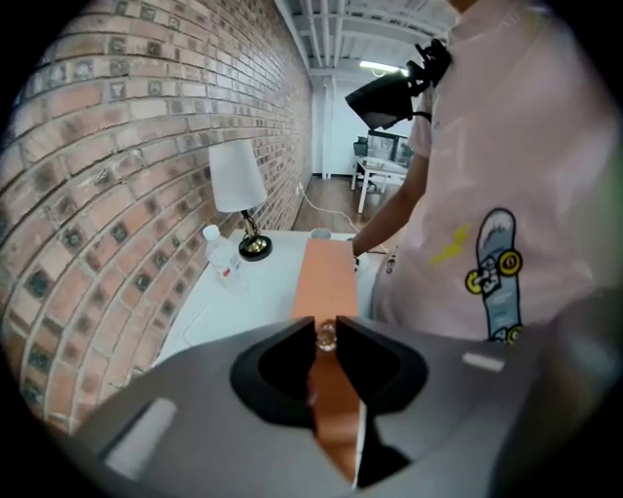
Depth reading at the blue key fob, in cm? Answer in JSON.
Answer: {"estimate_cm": null}
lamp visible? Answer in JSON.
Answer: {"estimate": true}
